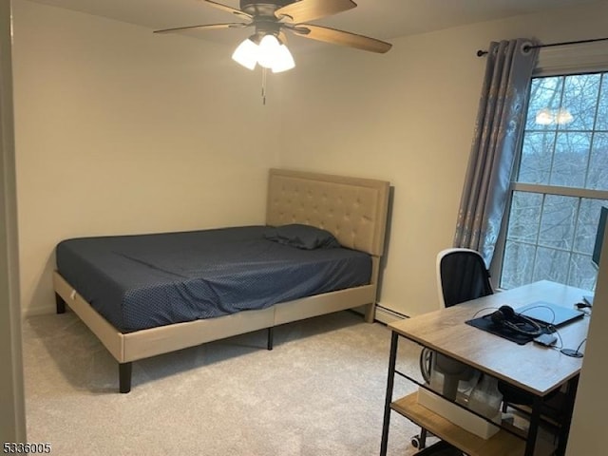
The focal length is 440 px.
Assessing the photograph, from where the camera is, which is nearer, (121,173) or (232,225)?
(121,173)

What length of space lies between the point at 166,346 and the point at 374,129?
2486 millimetres

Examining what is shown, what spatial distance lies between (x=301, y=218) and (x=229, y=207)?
0.79 m

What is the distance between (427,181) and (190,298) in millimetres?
2049

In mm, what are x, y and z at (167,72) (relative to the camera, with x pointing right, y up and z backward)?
(-1232, 1404, -4008)

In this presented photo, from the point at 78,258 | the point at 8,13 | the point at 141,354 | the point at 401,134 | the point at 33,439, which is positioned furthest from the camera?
the point at 401,134

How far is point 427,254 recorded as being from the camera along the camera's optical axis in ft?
11.9

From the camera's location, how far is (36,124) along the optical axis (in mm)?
3441

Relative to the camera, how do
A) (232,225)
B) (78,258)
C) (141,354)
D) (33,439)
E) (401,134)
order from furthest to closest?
(232,225)
(401,134)
(78,258)
(141,354)
(33,439)

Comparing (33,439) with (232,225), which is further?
(232,225)

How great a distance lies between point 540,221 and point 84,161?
11.6ft

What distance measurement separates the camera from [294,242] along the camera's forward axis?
154 inches

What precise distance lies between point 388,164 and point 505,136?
111 centimetres

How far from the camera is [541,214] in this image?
3006 mm

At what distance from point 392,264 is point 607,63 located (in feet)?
6.84

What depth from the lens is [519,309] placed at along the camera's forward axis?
2.26 meters

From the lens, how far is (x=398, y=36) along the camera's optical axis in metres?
3.64

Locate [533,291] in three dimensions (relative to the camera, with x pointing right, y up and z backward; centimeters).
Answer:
(135, -37, -261)

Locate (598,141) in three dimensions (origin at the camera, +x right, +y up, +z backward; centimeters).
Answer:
(182, 54, -274)

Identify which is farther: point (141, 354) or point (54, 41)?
point (54, 41)

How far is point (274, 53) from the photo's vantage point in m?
2.45

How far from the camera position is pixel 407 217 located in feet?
12.3

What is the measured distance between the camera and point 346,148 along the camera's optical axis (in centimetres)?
418
